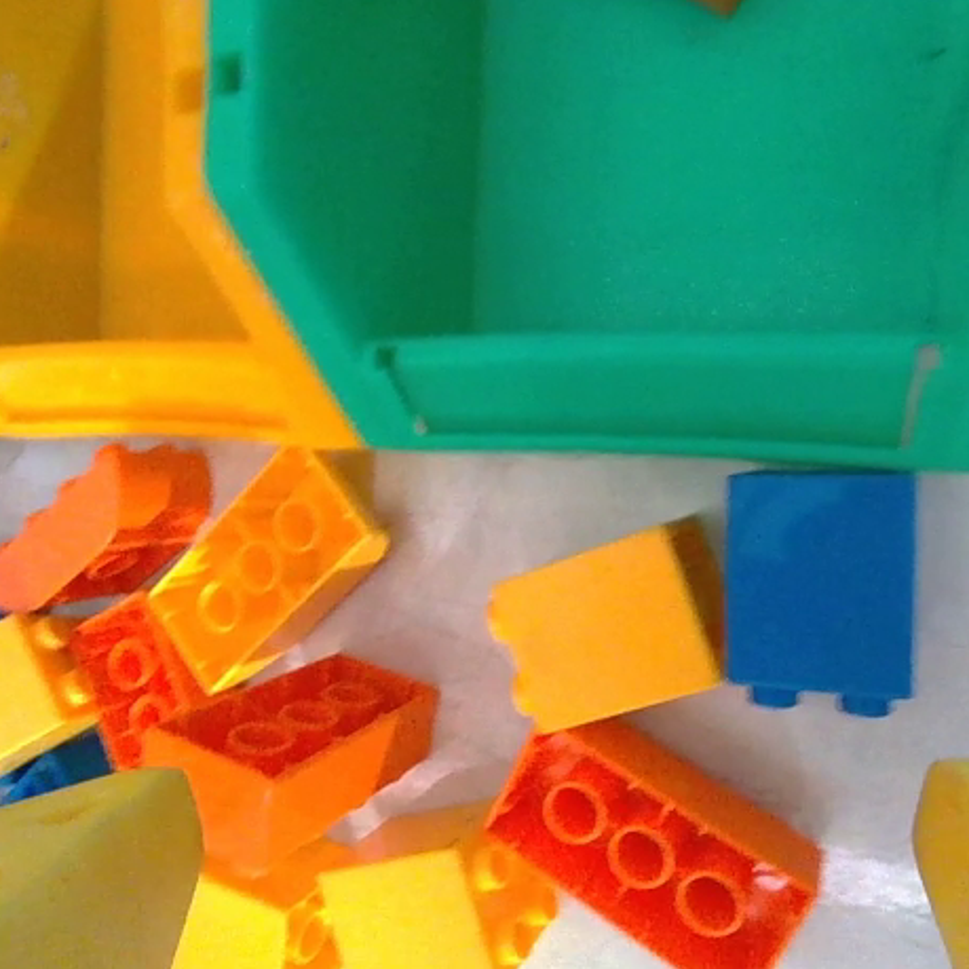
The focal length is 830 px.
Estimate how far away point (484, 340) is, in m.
0.148
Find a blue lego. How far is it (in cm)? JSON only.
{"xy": [820, 590], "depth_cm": 14.4}
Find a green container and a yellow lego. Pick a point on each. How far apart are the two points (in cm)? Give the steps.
Green container: pixel (720, 387), depth ≈ 13.9 cm
Yellow lego: pixel (604, 621), depth ≈ 15.9 cm
Gap across the image ≈ 4.6 cm
Depth gap = 15.9 - 13.9 = 2.0 cm
Distance = √(gap across the image² + depth gap²) = √(4.6² + 2.0²) = 5.0 cm
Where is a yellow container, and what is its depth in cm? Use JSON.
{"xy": [43, 195], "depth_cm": 22.0}
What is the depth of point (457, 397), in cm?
15.7
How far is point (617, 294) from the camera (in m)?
0.183
